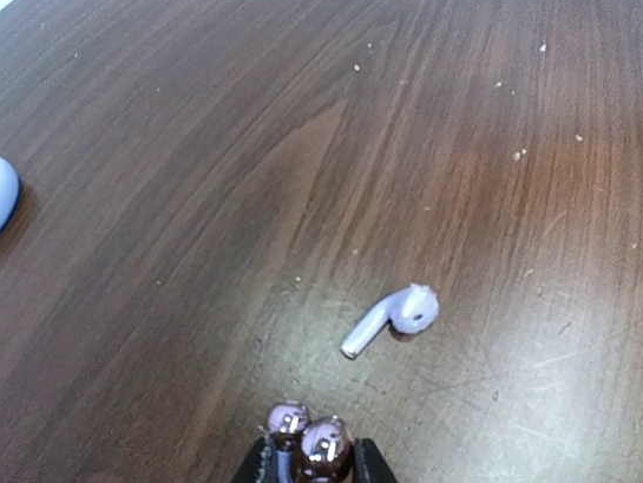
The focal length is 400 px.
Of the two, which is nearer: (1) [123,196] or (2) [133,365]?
(2) [133,365]

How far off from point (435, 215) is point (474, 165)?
0.033 meters

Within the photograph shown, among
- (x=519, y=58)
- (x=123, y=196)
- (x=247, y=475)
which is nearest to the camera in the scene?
(x=247, y=475)

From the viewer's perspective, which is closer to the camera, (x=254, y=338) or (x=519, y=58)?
(x=254, y=338)

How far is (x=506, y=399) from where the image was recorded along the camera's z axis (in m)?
0.116

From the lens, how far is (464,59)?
193 millimetres

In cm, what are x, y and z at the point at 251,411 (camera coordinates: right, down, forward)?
(-2.2, 5.4, 11.8)

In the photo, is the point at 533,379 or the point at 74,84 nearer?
the point at 533,379

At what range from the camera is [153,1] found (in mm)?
241

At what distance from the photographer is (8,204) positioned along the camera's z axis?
0.150 m

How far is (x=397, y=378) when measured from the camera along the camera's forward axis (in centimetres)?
12.2

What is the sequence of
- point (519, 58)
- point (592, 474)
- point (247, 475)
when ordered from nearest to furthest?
point (247, 475) < point (592, 474) < point (519, 58)

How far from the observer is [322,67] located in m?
0.190

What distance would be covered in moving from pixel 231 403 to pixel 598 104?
0.776 feet

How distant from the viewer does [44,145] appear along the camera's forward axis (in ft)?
0.581

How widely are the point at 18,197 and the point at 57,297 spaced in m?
0.070

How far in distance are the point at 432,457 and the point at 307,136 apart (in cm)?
13.5

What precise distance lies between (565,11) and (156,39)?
11.56 inches

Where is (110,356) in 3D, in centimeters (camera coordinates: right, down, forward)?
(-7.7, 4.1, 12.6)

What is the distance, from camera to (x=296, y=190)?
0.156 meters

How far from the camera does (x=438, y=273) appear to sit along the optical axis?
0.138 metres

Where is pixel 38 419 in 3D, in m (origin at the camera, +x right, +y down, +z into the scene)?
(-0.107, 0.067, 0.114)

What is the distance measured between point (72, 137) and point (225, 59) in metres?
0.093
